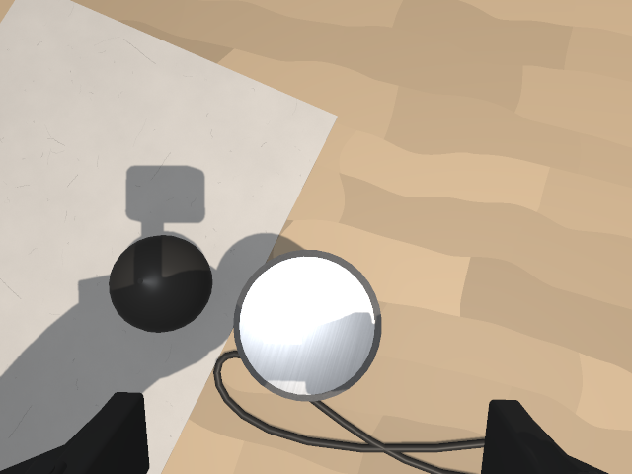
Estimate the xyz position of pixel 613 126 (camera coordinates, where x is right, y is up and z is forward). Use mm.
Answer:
(239, 88, 316)

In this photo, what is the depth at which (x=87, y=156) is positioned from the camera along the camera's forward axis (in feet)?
1.07

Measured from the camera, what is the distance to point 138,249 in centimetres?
25.2

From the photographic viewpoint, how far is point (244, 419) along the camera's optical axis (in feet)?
0.94

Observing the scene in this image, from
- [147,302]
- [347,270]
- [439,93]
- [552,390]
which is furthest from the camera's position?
[439,93]

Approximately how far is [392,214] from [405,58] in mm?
134

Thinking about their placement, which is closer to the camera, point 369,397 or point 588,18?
point 369,397

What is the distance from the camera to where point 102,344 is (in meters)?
0.30

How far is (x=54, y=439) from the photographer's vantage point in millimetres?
292

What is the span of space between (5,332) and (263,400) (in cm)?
20.7

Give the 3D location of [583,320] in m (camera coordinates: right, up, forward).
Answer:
(0.199, -0.062, 0.294)

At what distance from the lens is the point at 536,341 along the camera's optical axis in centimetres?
29.3

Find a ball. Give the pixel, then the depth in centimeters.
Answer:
[160,283], 24.2 centimeters

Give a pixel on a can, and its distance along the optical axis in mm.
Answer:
(307, 325), 192 mm

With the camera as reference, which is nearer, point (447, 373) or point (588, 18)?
point (447, 373)

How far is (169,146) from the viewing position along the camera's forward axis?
12.77 inches

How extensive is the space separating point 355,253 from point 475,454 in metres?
0.17

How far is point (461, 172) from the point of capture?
1.031 ft

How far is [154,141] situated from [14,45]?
0.515ft
